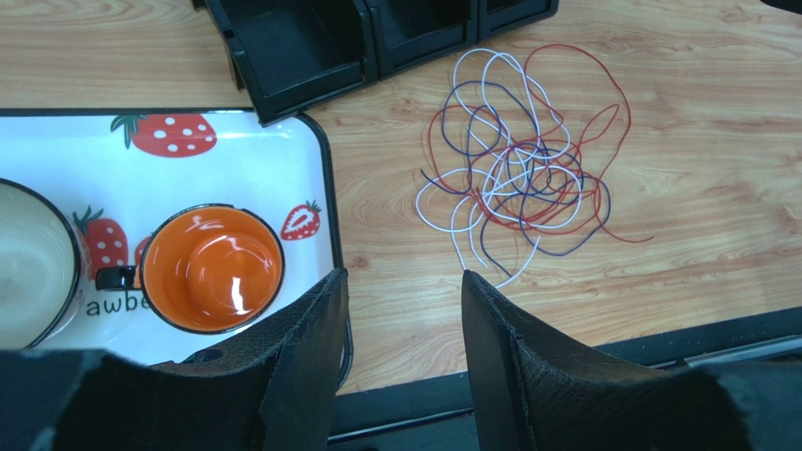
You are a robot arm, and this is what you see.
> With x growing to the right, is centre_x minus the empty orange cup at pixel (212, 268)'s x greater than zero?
Yes
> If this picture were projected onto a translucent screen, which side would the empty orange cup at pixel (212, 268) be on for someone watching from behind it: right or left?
Right
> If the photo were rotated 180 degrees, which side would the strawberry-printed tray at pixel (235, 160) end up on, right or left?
Right
